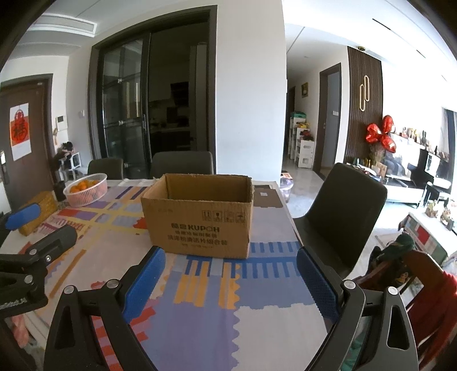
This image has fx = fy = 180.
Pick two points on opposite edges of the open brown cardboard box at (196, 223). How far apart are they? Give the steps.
True size ≈ 20.6 cm
Opposite edges: (195, 255), (198, 173)
Size in the image = √((198 − 195)² + (255 − 173)²) = 82 px
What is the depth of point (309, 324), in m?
0.227
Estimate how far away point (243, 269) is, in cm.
36.1
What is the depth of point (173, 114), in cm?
326.9
